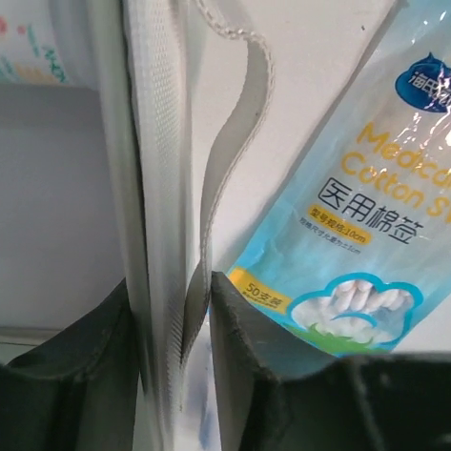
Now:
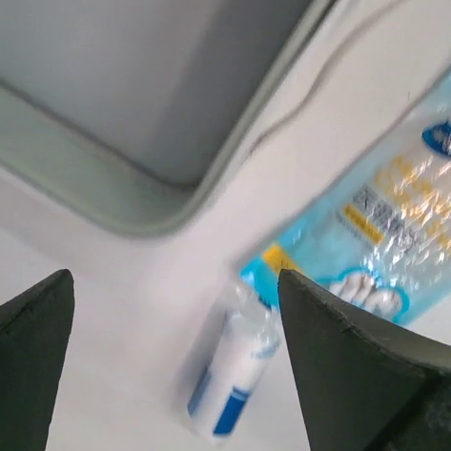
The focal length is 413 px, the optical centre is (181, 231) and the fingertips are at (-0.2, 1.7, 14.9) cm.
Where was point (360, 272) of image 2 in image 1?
[351, 277]
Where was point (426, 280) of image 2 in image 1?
[441, 267]
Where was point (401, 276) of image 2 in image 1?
[407, 270]
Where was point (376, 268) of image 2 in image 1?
[370, 269]
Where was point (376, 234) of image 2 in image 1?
[360, 232]
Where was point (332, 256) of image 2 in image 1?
[310, 268]
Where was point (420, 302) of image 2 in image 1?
[436, 291]
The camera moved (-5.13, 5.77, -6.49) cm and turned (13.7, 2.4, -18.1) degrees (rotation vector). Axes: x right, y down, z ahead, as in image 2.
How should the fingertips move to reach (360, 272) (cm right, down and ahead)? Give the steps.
Match in image 1: (351, 277)
Lens distortion: small
Without the rotation = (351, 277) rotated by (-13.7, -2.4, 18.1) degrees = (303, 431)
Shift in y = 431 − 272 = 159 px
Pixels from centre = 431 − 231 = 200 px
Depth = (focal length × move down − pixels from centre × move ahead) ÷ shift = (413 × 5.77 − 200 × (-6.49)) ÷ 159 = (2383.01 − (-1298)) ÷ 159 = 3681.01 ÷ 159 = 23.2 cm
Right of the camera = (x − centre x) × depth ÷ focal length = (360 − 181) × 23.2 ÷ 413 = 10.1 cm
Down from the camera = (y − centre y) × depth ÷ focal length = (272 − 231) × 23.2 ÷ 413 = 2.3 cm
From the fingertips = (right, down, depth) − fingertips = (10.1, 2.3, 23.2) − (-0.2, 1.7, 14.9) = (10.3, 0.6, 8.3) cm
Between the fingers? no
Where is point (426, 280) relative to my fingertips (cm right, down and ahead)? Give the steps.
Match in image 1: (441, 267)
Lens distortion: small
Without the rotation = (441, 267) rotated by (-13.7, -2.4, 18.1) degrees = (395, 449)
Shift in y = 449 − 280 = 169 px
Pixels from centre = 449 − 231 = 218 px
Depth = (focal length × move down − pixels from centre × move ahead) ÷ shift = (413 × 5.77 − 218 × (-6.49)) ÷ 169 = (2383.01 − (-1414.82)) ÷ 169 = 3797.83 ÷ 169 = 22.5 cm
Right of the camera = (x − centre x) × depth ÷ focal length = (426 − 181) × 22.5 ÷ 413 = 13.3 cm
Down from the camera = (y − centre y) × depth ÷ focal length = (280 − 231) × 22.5 ÷ 413 = 2.7 cm
From the fingertips = (right, down, depth) − fingertips = (13.3, 2.7, 22.5) − (-0.2, 1.7, 14.9) = (13.5, 1.0, 7.6) cm
Between the fingers? no
